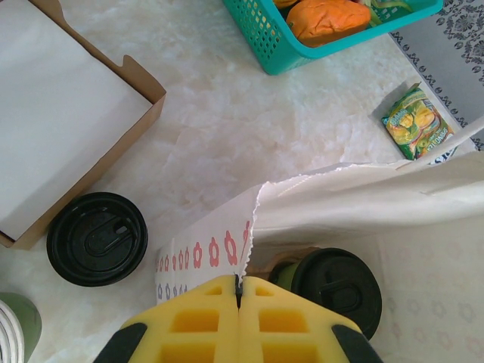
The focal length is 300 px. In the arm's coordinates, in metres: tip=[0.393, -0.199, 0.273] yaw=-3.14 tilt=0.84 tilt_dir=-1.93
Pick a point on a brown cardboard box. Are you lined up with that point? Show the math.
Brown cardboard box: at (131, 72)
Spot straight below the gripper: (151, 283)
Offset right in the image ≈ -0.049 m
Offset up in the image ≈ 0.224 m
Image right, in the arm's axes = (cos(yaw), sin(yaw)) = (cos(-3.14), sin(-3.14)) = (-1.000, -0.002)
Image up, in the arm's axes = (-sin(yaw), cos(yaw)) = (0.002, -1.000)
Move = offset right × image right + offset up × image up = -0.049 × (-1.000, -0.002) + 0.224 × (0.002, -1.000) = (0.049, -0.224) m
New position = tip + move = (0.393, -0.199) + (0.049, -0.224) = (0.442, -0.423) m
Distance to move = √(0.049² + (-0.224)²) = 0.229 m
Lined up (within 0.02 m)? 0.229 ≥ 0.02, so no
